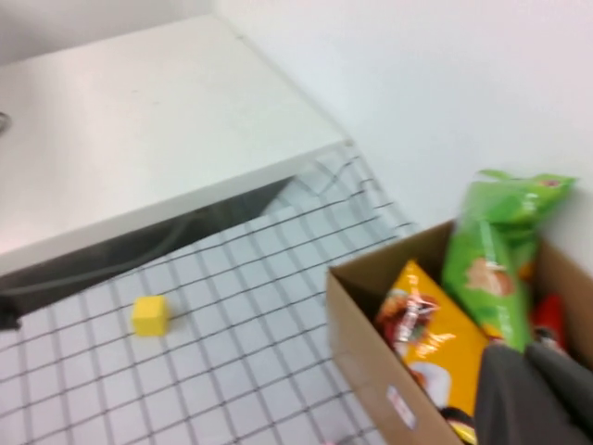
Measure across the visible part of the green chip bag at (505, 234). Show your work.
Real span ≈ 14.5 cm
Opposite edges: (480, 325), (521, 179)
Span in the image = √((521 - 480)² + (325 - 179)²) = 152 px
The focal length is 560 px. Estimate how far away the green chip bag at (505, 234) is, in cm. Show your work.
Depth = focal length × real span / span in the image = 560 × 14.5 / 152 = 53.4 cm
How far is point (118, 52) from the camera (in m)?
1.17
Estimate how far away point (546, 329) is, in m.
0.53
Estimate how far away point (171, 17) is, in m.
1.31
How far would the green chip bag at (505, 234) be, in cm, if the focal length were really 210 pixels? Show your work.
Depth = focal length × real span / span in the image = 210 × 14.5 / 152 = 20.0 cm
